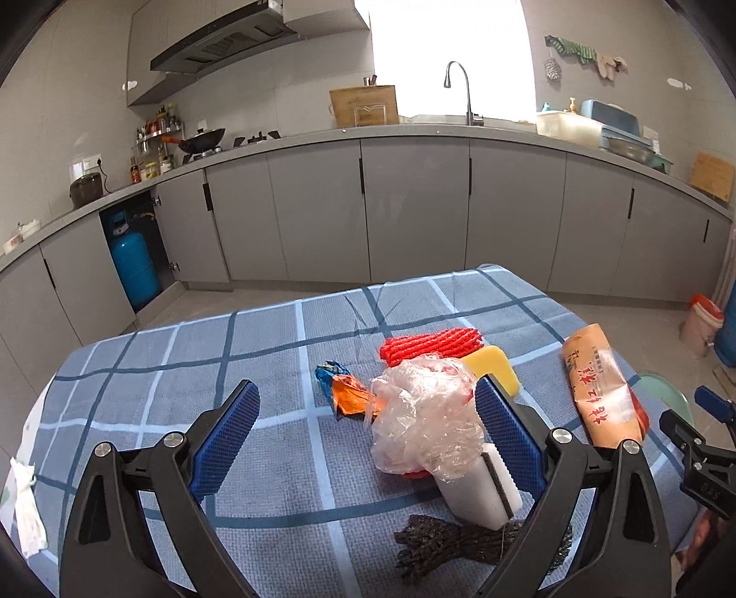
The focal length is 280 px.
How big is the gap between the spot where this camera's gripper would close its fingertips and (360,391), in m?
0.122

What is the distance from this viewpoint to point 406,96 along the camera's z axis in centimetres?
128.5

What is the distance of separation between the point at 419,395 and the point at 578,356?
231 mm

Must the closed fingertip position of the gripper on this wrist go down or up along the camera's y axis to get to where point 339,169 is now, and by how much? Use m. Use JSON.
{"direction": "up", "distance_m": 0.578}

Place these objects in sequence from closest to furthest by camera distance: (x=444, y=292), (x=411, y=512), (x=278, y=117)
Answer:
1. (x=411, y=512)
2. (x=444, y=292)
3. (x=278, y=117)

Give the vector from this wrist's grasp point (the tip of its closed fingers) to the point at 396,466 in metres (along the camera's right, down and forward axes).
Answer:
(0.018, 0.054, 0.005)

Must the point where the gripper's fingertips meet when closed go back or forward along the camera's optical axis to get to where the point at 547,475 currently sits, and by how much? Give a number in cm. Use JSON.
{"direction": "back", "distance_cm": 7.8}

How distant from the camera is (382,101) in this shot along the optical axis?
122.8 cm

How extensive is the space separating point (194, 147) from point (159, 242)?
0.654 m

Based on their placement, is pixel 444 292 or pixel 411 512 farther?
pixel 444 292

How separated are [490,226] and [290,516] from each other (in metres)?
1.173

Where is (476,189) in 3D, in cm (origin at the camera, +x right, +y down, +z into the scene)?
(44.2, -44.6, 100.2)

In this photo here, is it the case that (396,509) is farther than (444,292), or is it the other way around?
(444,292)

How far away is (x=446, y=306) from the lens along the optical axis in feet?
1.289

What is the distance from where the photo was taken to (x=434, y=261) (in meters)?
1.210

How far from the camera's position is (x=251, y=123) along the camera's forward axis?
4.953 ft

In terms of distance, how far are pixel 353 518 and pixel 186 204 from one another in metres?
1.634

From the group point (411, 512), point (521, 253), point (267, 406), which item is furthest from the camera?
point (521, 253)

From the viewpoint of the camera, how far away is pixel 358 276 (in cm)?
133.2

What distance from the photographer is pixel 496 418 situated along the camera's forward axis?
0.086 m

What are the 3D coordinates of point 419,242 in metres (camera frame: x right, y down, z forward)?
(0.232, -0.254, 1.178)

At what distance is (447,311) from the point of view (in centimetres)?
38.1

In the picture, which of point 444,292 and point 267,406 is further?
point 444,292

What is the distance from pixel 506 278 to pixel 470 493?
0.401 metres

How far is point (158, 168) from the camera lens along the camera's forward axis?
132.3 cm

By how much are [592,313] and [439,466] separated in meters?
1.457

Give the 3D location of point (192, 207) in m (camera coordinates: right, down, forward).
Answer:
(-0.932, -0.512, 1.281)
